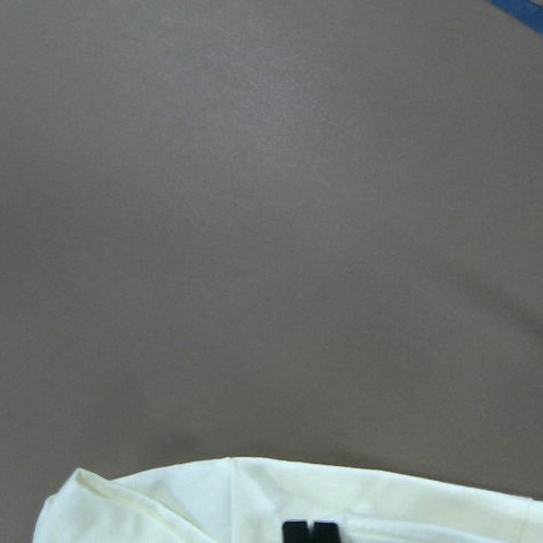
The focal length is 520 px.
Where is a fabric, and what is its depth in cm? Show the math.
Location: (233, 500)
Endpoints: (48, 500), (535, 500)
Size in pixels = 535 - 48 = 487 px
Physical size ≈ 19.3 cm
Distance from the camera = focal length · physical size / size in pixels = 520 · 19.3 / 487 = 20.6 cm
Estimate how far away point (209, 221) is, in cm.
23.2
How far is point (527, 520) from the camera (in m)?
0.192
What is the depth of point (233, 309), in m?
0.226
